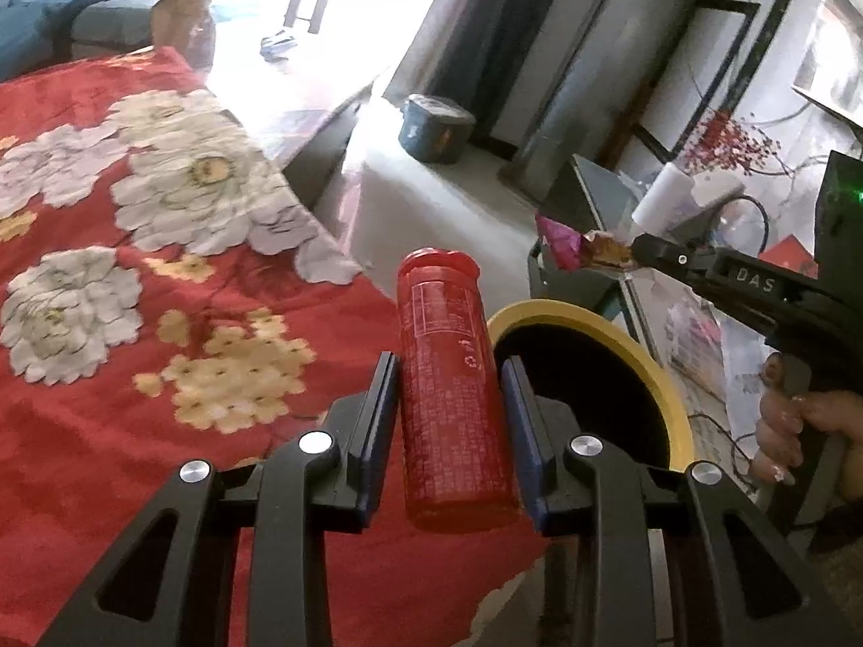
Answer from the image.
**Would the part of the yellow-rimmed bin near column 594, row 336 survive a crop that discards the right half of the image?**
No.

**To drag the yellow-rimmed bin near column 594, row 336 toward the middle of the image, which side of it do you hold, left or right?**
Left.

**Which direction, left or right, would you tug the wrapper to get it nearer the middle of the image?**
Left.

